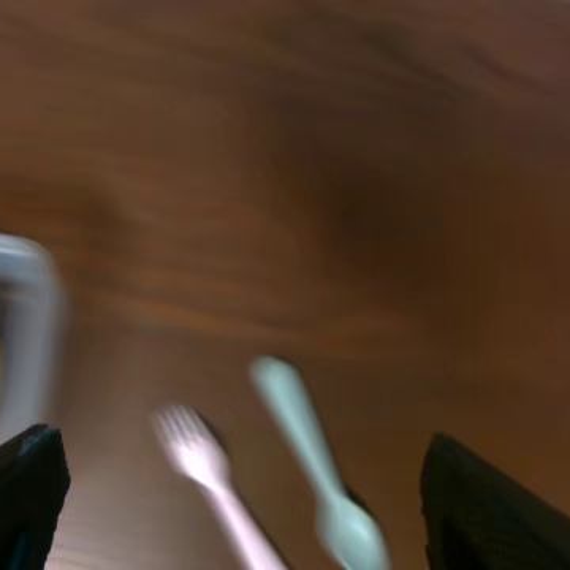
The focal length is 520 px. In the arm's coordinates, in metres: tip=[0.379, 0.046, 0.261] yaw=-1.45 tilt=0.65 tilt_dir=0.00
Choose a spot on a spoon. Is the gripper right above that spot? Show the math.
Spoon: pixel (352, 539)
Going straight down, the gripper lands at: (202, 414)
Offset right in the image ~ 0.104 m
Offset up in the image ~ -0.083 m
Image right, in the arm's axes = (cos(yaw), sin(yaw)) = (cos(-1.45), sin(-1.45)) = (0.121, -0.993)
Image up, in the arm's axes = (-sin(yaw), cos(yaw)) = (0.993, 0.121)
Move = offset right * image right + offset up * image up = 0.104 * (0.121, -0.993) + (-0.083) * (0.993, 0.121) = (-0.070, -0.113) m
Goal = tip + move = (0.379, 0.046) + (-0.070, -0.113) = (0.309, -0.067) m
Length of the move = sqrt((-0.070)**2 + (-0.113)**2) = 0.133 m
Lined up (within 0.02 m)? 0.133 >= 0.02, so no
